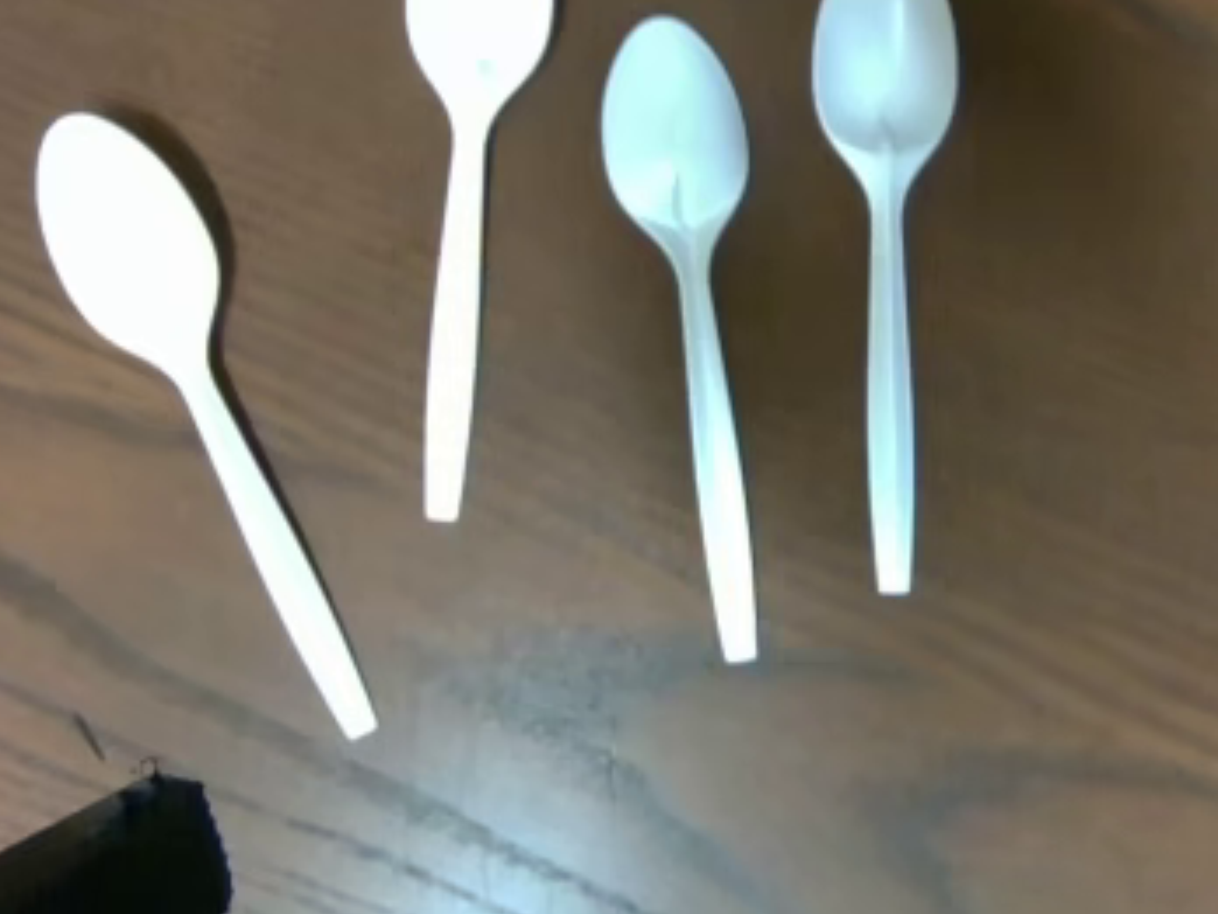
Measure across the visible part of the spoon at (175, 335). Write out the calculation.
True size ≈ 17.2 cm
Opposite edges: (66, 116), (372, 730)
Size in the image = √((372 - 66)² + (730 - 116)²) = 686 px
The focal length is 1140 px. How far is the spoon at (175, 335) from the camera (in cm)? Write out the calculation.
Depth = focal length × true size / size in the image = 1140 × 17.2 / 686 = 28.6 cm
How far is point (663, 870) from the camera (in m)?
0.28
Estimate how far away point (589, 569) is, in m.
0.29
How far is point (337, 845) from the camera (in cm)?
28.3
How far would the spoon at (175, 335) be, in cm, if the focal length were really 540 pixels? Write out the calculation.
Depth = focal length × true size / size in the image = 540 × 17.2 / 686 = 13.5 cm
